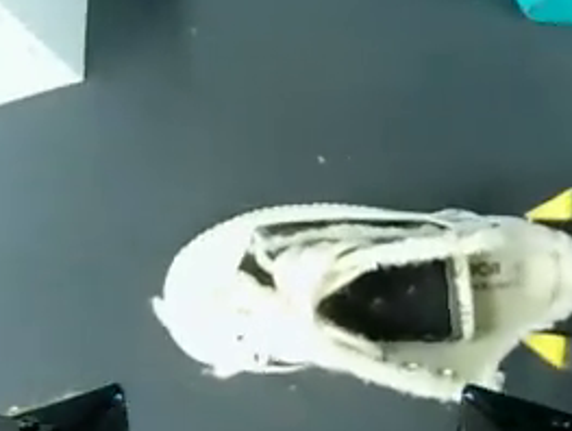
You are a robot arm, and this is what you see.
Q: Measured from the camera, is the spot at <322, 81> farther than the spot at <320, 251>?
A: yes
Q: How far is the spot at <55, 177> from where the picture was taken? (Unit: meters) Number only.
A: 0.309
Q: Quick sanity check: the spot at <407, 173> more than 0.16 m out from the camera?
A: yes
Q: Depth estimate for the spot at <170, 173>, please. (Unit: meters) Number only.
A: 0.308
Q: Kindly provide the distance between the spot at <407, 173> and the spot at <159, 79>. (Unit: meters) Number only.
A: 0.188
Q: Depth estimate for the spot at <159, 79>, please. (Unit: meters) Number only.
A: 0.316
